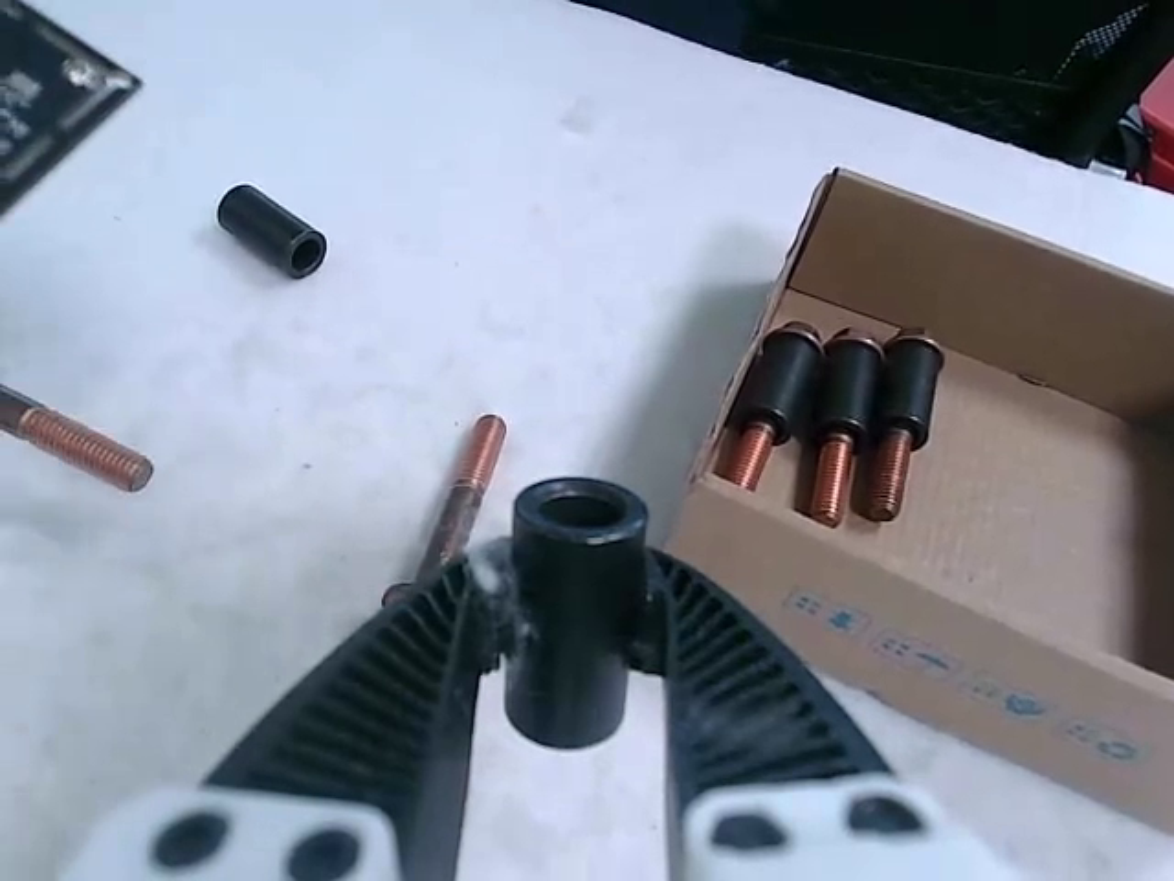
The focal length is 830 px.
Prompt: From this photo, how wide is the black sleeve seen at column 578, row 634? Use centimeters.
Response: About 1.9 centimeters across.

